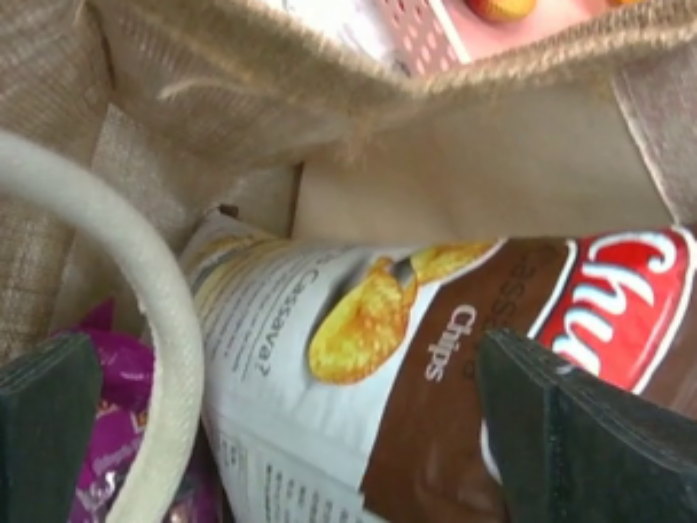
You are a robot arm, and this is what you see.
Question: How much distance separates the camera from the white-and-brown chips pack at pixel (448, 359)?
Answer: About 167 millimeters

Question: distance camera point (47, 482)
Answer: About 117 millimeters

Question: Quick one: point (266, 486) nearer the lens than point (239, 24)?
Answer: Nope

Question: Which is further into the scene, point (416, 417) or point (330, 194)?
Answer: Point (330, 194)

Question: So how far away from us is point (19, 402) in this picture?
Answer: About 106 millimeters

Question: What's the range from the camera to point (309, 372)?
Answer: About 193 millimeters

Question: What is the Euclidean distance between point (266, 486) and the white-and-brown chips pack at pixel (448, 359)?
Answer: About 71 millimeters

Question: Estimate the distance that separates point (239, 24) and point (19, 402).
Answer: About 73 millimeters

